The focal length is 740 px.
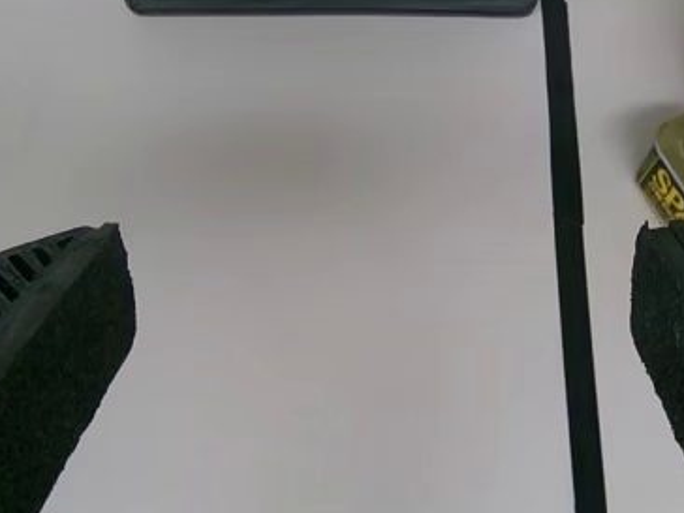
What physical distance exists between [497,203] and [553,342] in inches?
3.74

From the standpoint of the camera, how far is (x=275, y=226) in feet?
1.544

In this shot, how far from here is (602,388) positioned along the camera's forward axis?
42.1 cm

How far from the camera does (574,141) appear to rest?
477mm

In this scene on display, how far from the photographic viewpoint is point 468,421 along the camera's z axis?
421 millimetres

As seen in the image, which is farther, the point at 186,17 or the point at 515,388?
the point at 186,17

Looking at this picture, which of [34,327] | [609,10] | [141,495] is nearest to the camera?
[34,327]

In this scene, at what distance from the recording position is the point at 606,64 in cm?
49.7

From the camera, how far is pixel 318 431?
1.394 ft

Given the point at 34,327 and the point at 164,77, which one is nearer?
the point at 34,327

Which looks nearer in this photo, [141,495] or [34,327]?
[34,327]

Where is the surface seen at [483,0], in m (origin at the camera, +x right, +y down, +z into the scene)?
(0.100, -0.181, 0.502)

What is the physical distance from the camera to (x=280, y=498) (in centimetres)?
41.4

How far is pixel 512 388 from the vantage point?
0.425 metres

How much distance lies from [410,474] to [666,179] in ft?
0.746

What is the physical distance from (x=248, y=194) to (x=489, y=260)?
0.517 feet

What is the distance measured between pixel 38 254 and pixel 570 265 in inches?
15.16

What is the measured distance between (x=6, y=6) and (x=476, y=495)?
1.506ft

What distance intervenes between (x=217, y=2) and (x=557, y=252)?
29.0cm

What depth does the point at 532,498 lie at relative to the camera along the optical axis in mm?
404

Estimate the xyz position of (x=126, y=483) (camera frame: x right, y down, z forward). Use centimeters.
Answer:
(-11.4, 12.1, 42.3)

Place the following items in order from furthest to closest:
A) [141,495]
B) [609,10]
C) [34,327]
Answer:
[609,10] → [141,495] → [34,327]

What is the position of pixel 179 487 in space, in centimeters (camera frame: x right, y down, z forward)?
(-8.6, 12.3, 42.0)
